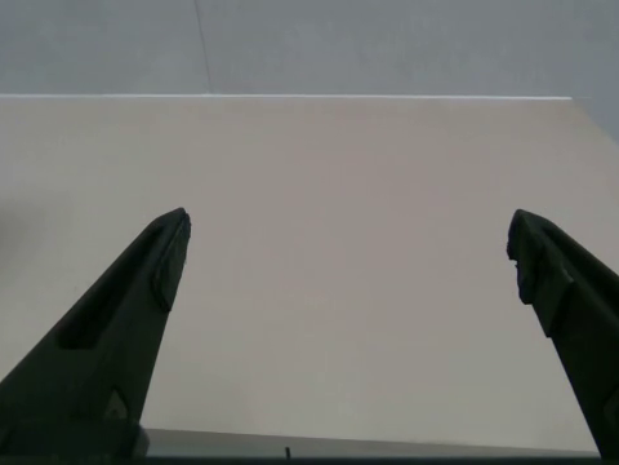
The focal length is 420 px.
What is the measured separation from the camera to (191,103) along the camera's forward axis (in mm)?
703

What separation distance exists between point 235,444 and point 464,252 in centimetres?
26.4

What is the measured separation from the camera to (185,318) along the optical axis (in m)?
0.366

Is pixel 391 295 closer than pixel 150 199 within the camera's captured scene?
Yes

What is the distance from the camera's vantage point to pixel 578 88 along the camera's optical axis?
0.702 m

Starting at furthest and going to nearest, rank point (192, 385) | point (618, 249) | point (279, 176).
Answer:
1. point (279, 176)
2. point (618, 249)
3. point (192, 385)

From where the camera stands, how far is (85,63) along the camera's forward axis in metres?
0.738

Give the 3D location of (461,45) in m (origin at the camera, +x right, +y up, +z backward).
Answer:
(0.243, 0.299, -0.670)

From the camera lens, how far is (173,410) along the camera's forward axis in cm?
31.1

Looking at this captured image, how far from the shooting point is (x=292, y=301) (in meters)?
0.374

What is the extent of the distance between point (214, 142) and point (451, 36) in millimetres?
408

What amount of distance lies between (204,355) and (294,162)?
0.274 m

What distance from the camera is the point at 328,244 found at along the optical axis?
421 millimetres

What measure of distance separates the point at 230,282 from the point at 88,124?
386 millimetres

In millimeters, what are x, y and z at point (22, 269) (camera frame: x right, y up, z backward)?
(-277, -36, -416)

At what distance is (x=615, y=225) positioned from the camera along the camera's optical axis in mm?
431

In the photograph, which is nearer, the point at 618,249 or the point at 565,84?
the point at 618,249

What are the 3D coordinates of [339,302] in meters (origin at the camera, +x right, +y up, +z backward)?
(0.026, -0.062, -0.371)

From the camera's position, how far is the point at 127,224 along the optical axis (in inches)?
17.77

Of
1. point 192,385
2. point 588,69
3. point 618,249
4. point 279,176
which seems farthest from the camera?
point 588,69

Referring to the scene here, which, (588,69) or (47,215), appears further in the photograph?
(588,69)

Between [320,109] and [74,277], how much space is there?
1.374ft

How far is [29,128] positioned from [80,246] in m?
0.294
